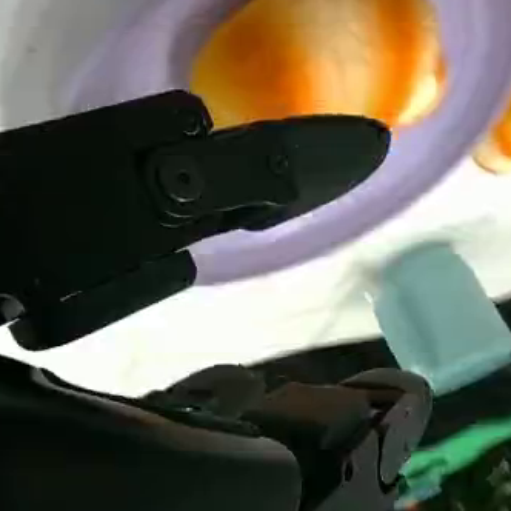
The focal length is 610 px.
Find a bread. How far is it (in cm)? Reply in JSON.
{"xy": [320, 42], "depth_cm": 18.5}
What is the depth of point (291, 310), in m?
0.479
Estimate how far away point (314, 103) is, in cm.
19.2
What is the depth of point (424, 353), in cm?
43.4
